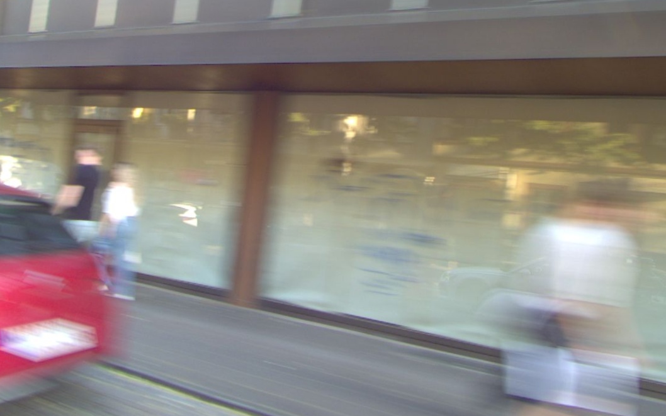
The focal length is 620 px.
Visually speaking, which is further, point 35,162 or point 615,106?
point 35,162

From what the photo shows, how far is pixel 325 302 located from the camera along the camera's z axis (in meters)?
7.63

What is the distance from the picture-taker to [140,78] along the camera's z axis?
8.05 m

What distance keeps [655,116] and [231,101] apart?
4847 millimetres

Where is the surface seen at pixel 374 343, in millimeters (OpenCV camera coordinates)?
(449, 1463, 7035)

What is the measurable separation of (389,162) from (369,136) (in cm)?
41

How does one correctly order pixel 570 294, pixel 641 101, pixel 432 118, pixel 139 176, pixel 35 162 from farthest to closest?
pixel 35 162 → pixel 139 176 → pixel 432 118 → pixel 641 101 → pixel 570 294

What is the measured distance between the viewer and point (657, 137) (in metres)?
6.40

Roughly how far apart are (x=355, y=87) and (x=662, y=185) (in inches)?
126

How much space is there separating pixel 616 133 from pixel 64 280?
536cm

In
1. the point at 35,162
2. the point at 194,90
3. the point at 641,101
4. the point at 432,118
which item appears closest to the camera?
the point at 641,101

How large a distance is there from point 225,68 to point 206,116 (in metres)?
1.63

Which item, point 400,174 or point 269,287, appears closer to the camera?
point 400,174

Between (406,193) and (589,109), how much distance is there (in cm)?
199

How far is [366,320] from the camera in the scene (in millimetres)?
7385

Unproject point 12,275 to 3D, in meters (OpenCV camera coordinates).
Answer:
(-1.85, 0.37, 3.37)

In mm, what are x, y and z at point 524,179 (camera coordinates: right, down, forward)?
(1960, -282, 6824)

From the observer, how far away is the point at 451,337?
7.01 m

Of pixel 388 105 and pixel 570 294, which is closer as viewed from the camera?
pixel 570 294

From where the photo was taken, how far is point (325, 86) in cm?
746

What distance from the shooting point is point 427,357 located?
265 inches

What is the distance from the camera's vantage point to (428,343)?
7.04 m

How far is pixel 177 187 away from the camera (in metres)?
8.63
